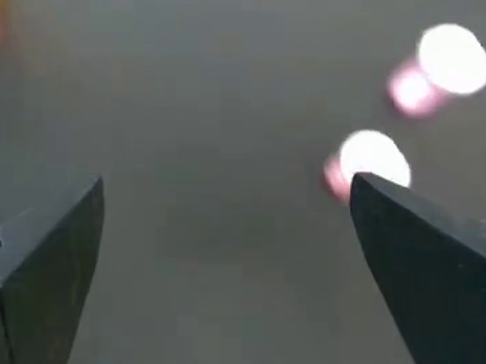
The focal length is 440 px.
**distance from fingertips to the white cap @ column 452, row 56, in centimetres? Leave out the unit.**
15.0

